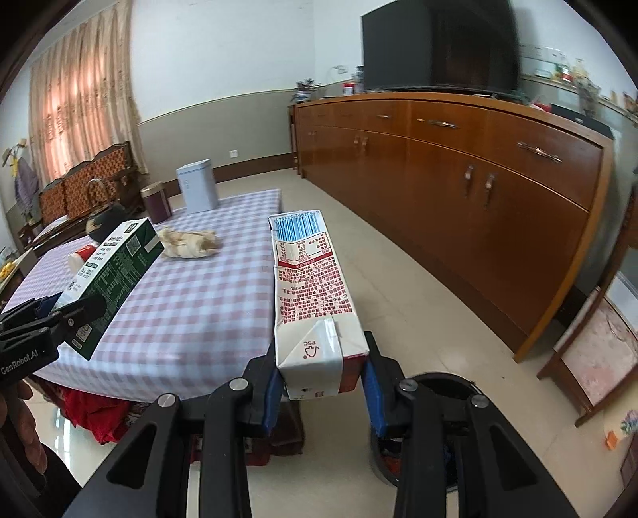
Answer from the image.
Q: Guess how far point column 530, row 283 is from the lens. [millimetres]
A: I'd estimate 541 millimetres.
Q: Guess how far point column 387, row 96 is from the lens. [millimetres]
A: I'd estimate 858 millimetres.
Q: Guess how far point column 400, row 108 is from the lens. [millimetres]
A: I'd estimate 827 millimetres.
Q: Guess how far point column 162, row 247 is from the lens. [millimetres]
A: I'd estimate 192 millimetres.
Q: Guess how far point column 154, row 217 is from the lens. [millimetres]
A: I'd estimate 529 millimetres.
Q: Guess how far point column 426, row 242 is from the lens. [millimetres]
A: I'd estimate 985 millimetres.
